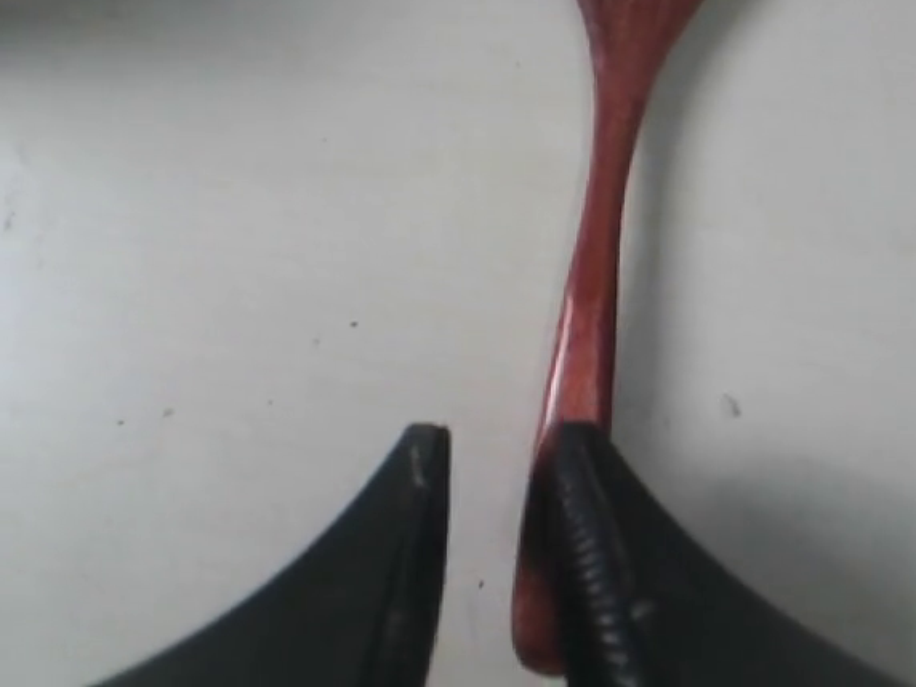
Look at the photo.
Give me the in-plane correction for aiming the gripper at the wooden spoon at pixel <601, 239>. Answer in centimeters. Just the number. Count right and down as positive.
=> [1.8, -2.6]
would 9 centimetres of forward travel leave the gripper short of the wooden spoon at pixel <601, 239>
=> no
